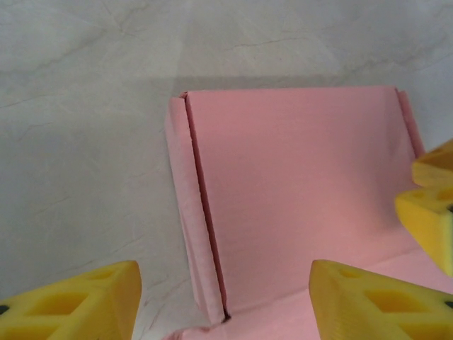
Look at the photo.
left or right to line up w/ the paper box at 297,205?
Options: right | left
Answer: right
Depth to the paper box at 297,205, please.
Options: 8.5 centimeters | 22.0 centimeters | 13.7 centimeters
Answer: 13.7 centimeters
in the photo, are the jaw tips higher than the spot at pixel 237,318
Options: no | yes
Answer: yes
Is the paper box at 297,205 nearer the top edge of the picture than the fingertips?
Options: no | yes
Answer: yes
